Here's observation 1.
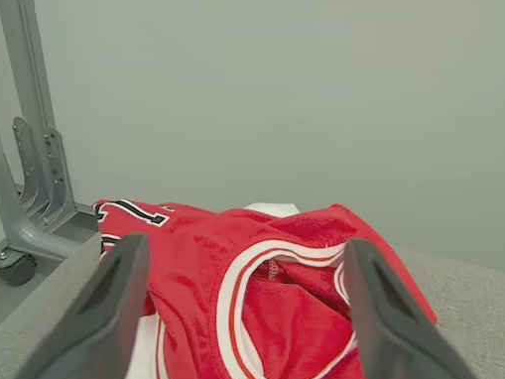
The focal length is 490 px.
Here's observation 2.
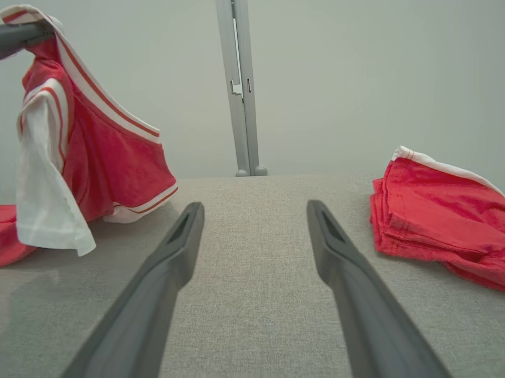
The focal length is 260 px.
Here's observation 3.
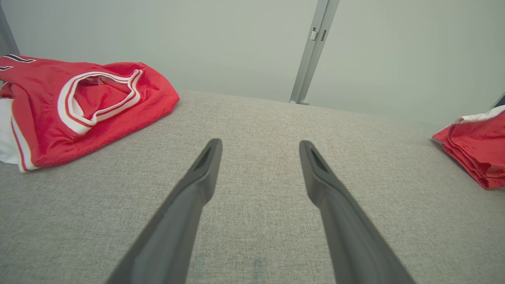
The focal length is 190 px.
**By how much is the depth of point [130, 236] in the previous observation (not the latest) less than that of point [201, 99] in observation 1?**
15.1 inches

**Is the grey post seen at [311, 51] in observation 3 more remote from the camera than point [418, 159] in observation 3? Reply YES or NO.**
YES

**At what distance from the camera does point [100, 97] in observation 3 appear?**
10.0 inches

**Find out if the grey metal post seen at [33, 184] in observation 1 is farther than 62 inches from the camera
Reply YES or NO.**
NO

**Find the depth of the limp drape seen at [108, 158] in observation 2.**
10.0 inches

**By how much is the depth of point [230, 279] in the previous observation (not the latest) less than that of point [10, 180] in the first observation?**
19.5 inches

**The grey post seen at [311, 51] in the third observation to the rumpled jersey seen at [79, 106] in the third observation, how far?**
25.0 inches

